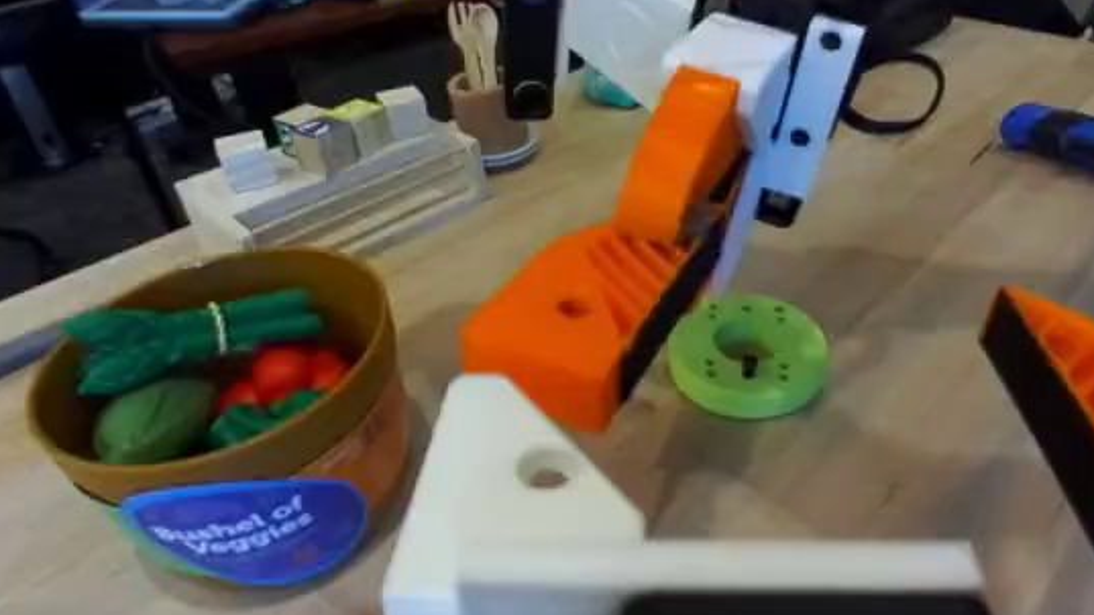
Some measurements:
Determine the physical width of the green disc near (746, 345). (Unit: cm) I'd estimate 8.5 centimeters.
